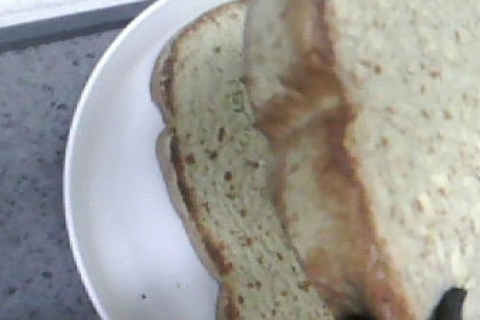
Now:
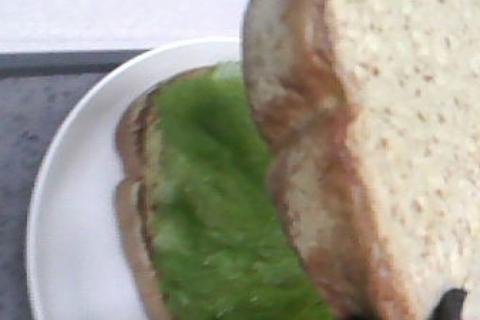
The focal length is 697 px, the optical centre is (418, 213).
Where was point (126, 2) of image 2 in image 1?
out of view
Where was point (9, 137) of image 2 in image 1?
[38, 108]
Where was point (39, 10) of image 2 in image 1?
out of view
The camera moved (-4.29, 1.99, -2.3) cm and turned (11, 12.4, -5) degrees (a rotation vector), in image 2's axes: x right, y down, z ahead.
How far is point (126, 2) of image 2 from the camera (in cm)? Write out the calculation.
Match in image 1: out of view, so can't triangulate
Estimated depth: about 28.2 cm
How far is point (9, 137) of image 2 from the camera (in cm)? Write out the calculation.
Match in image 1: (38, 108)
Lens distortion: small
Corrected for the turn = (38, 108) rotated by (-11, -12.4, 5) degrees = (-172, 193)
Shift in x = -172 - 9 = -181 px
Pixels from centre = -172 - 418 = -590 px
Depth = (focal length * move right - pixels from centre * move ahead) / shift = (697 * (-4.29) - (-590) * (-2.3)) / (-181) = (-2990.13 - 1357) / (-181) = -4347.13 / (-181) = 24.0 cm
